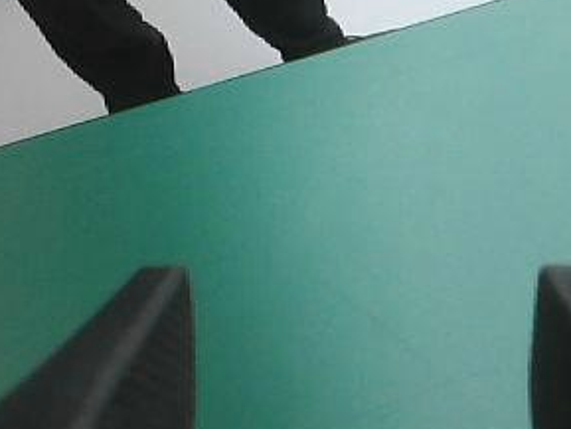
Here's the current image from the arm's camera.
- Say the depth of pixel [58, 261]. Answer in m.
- About 0.726 m.
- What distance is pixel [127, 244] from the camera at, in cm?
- About 72.2 cm.
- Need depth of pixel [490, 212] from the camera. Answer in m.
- About 0.668 m.
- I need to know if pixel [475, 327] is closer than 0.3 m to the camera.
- No.
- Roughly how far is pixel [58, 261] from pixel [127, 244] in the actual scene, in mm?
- About 50 mm.
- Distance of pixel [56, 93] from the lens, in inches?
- About 84.1 in.
